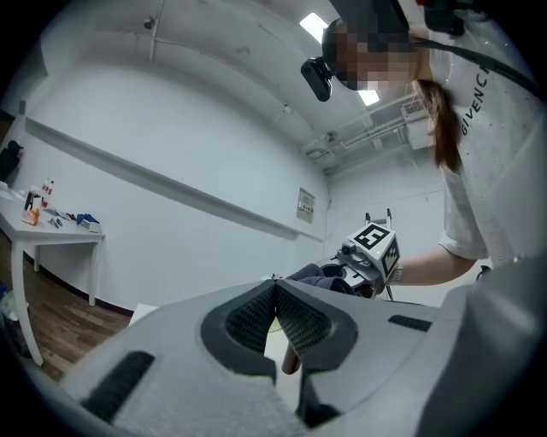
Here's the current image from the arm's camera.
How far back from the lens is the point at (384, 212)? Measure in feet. 5.7 feet
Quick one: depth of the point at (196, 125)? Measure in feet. 4.0 feet
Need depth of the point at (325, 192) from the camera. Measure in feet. 8.8 feet
